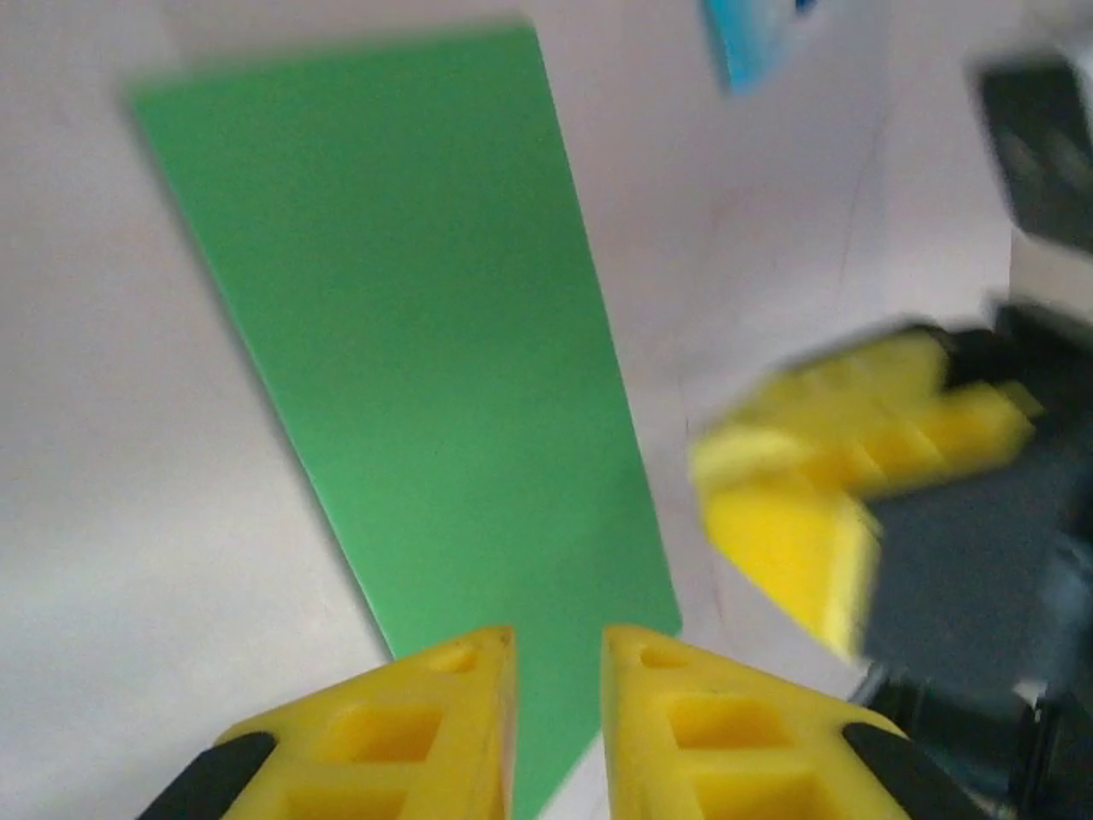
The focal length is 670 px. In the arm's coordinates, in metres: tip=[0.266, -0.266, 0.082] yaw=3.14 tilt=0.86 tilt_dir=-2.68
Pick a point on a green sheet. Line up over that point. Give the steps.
Green sheet: at (378, 197)
Where the gripper would land: (326, 555)
Gap right in the picture ≈ 0.014 m
Gap up in the picture ≈ 0.075 m
Picture right, in the arm's axes = (cos(yaw), sin(yaw)) = (cos(3.14), sin(3.14)) = (-1.000, 0.002)
Picture up, in the arm's axes = (-sin(yaw), cos(yaw)) = (-0.002, -1.000)
Move = gap right × picture right + gap up × picture up = 0.014 × (-1.000, 0.002) + 0.075 × (-0.002, -1.000) = (-0.014, -0.075) m
Target = tip + move = (0.266, -0.266) + (-0.014, -0.075) = (0.252, -0.341) m
Length of the move = √((-0.014)² + (-0.075)²) = 0.076 m
Lined up before moving (within 0.02 m)? 0.076 ≥ 0.02, so no
